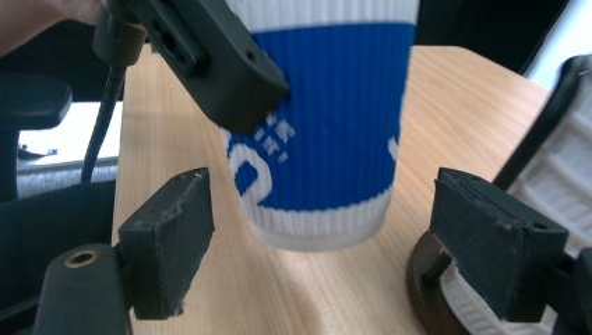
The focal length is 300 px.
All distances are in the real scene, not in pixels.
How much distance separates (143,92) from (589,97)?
0.33 metres

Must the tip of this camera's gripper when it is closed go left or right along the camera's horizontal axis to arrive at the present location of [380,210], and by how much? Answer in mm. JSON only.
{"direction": "right", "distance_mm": 20}

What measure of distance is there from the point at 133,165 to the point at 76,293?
0.20 metres

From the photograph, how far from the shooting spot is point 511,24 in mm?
1216

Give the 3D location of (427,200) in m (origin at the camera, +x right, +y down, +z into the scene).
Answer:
(0.104, 0.026, 0.238)

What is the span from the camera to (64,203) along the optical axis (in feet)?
0.93

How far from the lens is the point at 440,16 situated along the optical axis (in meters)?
1.34

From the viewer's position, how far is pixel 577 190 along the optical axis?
4.01 inches

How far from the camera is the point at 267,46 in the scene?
0.08 m

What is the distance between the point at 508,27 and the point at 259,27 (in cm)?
154.5

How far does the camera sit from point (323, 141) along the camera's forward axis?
8.5 centimetres

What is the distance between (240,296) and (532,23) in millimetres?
1520

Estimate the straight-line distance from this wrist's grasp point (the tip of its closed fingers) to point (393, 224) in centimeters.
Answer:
12.3

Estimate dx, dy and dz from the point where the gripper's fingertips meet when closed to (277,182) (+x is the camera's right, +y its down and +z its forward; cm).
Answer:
(-1.4, -0.2, -2.1)

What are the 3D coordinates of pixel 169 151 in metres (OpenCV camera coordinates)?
(-0.102, -0.013, 0.245)

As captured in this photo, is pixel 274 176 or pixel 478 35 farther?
pixel 478 35

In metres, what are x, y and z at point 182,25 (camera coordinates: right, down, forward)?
(-0.028, -0.035, 0.074)

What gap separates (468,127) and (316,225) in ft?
1.02

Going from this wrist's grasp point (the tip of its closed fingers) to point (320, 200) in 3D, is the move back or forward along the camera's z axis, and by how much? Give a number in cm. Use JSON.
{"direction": "back", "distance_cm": 1.9}

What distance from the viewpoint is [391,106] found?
0.09 metres

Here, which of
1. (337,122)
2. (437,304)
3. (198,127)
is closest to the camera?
(337,122)

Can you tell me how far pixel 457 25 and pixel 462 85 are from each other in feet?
3.86

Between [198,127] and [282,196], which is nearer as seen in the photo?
[282,196]

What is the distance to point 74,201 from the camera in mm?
286

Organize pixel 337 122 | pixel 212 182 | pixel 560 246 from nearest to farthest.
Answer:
pixel 560 246 → pixel 337 122 → pixel 212 182

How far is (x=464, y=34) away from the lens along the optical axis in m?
1.35
